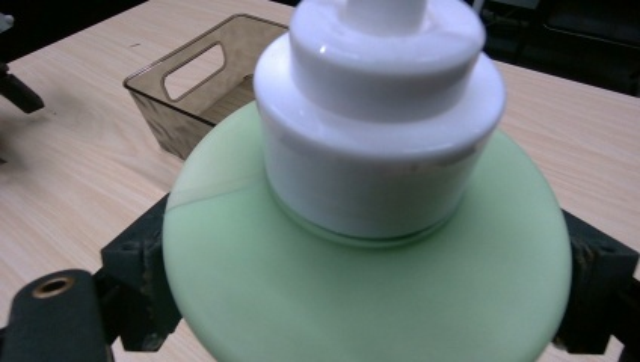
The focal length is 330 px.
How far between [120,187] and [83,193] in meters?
0.032

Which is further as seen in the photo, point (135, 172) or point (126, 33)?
point (126, 33)

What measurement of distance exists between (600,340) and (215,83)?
0.375 metres

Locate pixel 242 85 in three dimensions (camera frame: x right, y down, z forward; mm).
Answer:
(-93, -116, 397)

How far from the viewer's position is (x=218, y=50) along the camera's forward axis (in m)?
0.450

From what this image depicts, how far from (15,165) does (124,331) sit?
14.45 inches

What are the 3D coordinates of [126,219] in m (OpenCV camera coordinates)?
(-0.165, 0.033, 0.279)

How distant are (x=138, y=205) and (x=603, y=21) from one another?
120.9 cm

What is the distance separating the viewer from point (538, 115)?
0.355m

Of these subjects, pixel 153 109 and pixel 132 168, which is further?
pixel 132 168

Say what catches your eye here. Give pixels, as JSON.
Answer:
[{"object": "white collar", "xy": [378, 136]}, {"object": "bottle", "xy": [363, 294]}]

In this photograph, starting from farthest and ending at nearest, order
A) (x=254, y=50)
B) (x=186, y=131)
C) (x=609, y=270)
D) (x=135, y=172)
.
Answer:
(x=254, y=50), (x=135, y=172), (x=186, y=131), (x=609, y=270)

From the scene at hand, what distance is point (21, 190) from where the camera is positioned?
30.1 cm

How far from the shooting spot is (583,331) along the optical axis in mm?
67

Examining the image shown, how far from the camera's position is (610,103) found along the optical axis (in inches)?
14.35

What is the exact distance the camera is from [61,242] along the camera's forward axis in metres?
0.266

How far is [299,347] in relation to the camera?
52 mm

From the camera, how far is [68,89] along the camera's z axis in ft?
1.319
